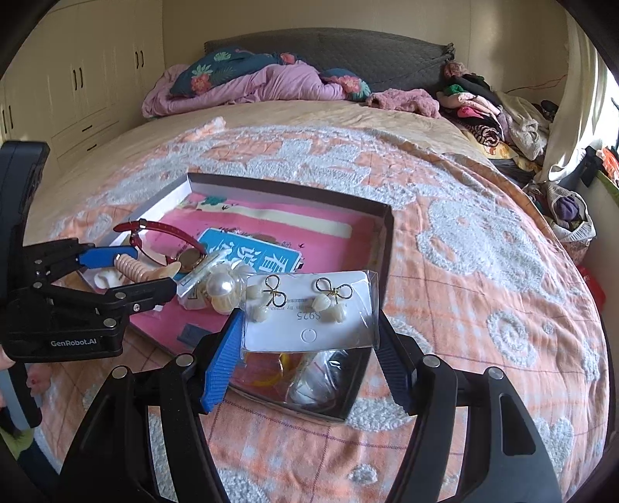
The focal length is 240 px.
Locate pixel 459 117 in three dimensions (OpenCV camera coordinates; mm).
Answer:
(936, -847, 1066)

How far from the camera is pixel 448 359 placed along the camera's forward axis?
15.1 centimetres

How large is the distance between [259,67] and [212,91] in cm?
32.0

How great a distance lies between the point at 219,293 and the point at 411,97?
4.732 feet

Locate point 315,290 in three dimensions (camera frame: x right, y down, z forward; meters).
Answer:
(0.004, 0.018, 0.117)

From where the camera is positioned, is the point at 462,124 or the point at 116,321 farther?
the point at 462,124

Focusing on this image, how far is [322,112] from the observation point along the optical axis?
32.99 inches

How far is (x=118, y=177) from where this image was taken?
434mm

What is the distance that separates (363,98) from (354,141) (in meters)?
0.91

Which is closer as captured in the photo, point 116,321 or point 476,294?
point 116,321

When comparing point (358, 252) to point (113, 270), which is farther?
point (358, 252)

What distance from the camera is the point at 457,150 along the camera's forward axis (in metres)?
0.58

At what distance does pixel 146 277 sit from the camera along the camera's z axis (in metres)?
0.15

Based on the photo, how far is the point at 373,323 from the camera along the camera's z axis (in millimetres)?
107

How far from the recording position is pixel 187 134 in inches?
22.72

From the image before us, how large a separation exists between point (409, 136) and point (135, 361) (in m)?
0.84

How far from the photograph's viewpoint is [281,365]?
14.8 centimetres

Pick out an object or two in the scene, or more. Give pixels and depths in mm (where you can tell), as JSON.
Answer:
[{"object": "crumpled pink duvet", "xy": [263, 87], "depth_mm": 1118}, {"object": "grey padded headboard", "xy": [348, 50]}, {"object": "bed", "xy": [445, 248], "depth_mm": 254}]
